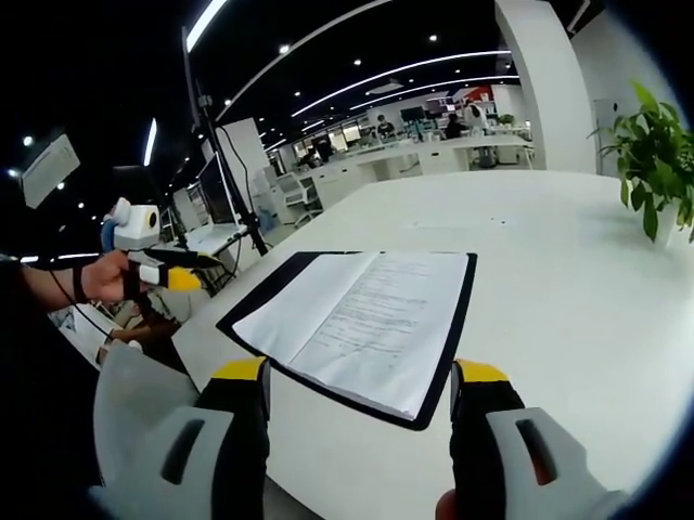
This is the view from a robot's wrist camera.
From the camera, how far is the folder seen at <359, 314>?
338mm
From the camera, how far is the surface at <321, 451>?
179mm
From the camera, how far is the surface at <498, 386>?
71mm
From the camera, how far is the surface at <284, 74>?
3022mm
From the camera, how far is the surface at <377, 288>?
377mm
